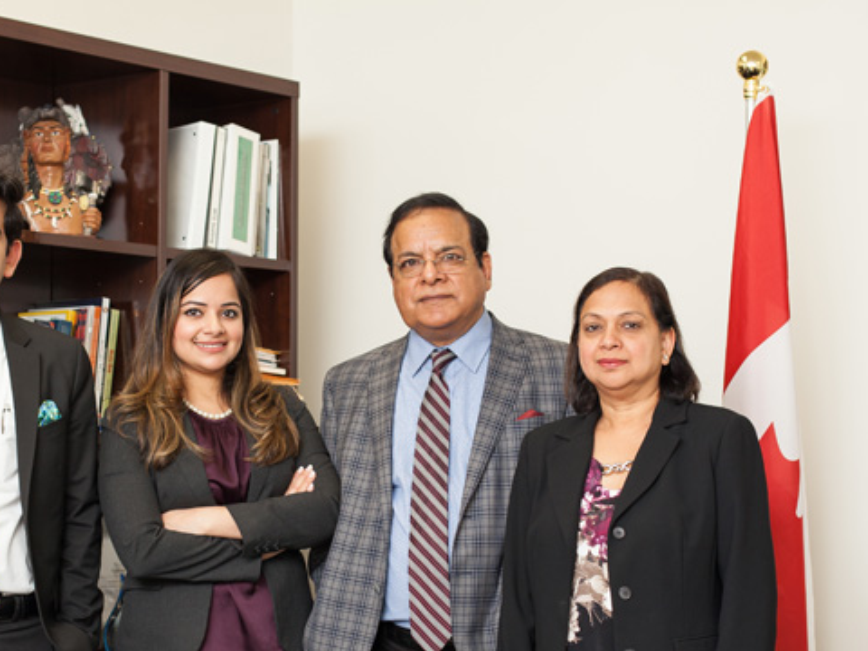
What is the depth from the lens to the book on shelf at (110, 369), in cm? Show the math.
Opposite edges: (113, 308), (101, 416)
Physical size parallel to the image plane ≈ 26.2 cm
Size in pixels = √((113 − 101)² + (416 − 308)²) = 109 px
Focal length ≈ 1460 px
Depth = focal length × physical size ÷ size in pixels = 1460 × 26.2 ÷ 109 = 350.9 cm
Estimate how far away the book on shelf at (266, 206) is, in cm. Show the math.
Opposite edges: (272, 139), (267, 258)
Physical size parallel to the image plane ≈ 31.3 cm
Size in pixels = √((272 − 267)² + (258 − 139)²) = 119 px
Depth = focal length × physical size ÷ size in pixels = 1460 × 31.3 ÷ 119 = 384.0 cm
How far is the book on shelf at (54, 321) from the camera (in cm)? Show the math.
Opposite edges: (18, 313), (76, 333)
Physical size parallel to the image plane ≈ 14.7 cm
Size in pixels = √((76 − 18)² + (333 − 313)²) = 61 px
Depth = focal length × physical size ÷ size in pixels = 1460 × 14.7 ÷ 61 = 351.8 cm
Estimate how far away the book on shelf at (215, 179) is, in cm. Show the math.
Opposite edges: (220, 126), (211, 247)
Physical size parallel to the image plane ≈ 30.7 cm
Size in pixels = √((220 − 211)² + (247 − 126)²) = 121 px
Depth = focal length × physical size ÷ size in pixels = 1460 × 30.7 ÷ 121 = 370.4 cm
